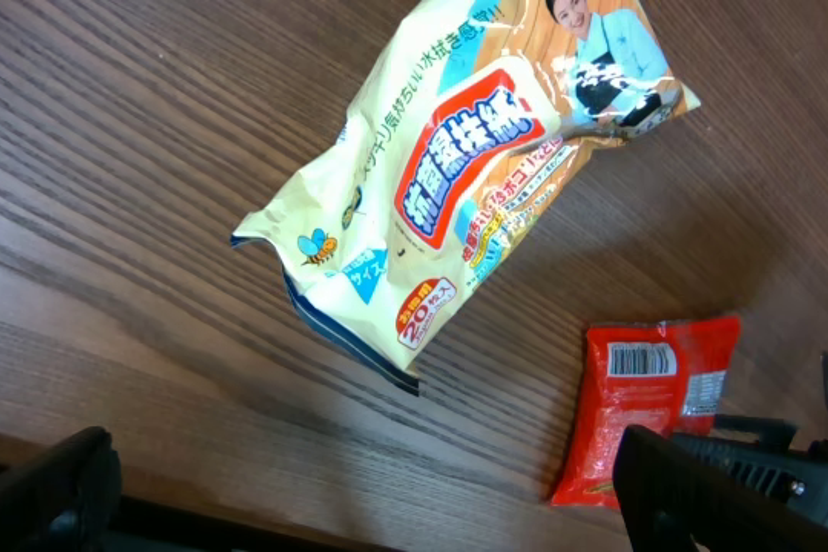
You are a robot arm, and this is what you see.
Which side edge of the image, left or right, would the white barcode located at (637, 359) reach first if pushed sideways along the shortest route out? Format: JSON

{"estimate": "right"}

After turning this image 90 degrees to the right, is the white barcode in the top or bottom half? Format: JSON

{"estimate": "bottom"}

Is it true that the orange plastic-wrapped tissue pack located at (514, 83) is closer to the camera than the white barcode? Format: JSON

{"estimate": "yes"}

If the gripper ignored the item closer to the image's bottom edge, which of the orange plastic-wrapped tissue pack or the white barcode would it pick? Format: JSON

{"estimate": "the orange plastic-wrapped tissue pack"}

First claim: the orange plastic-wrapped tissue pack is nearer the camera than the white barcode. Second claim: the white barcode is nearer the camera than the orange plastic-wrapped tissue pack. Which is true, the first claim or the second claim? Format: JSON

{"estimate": "the first claim"}

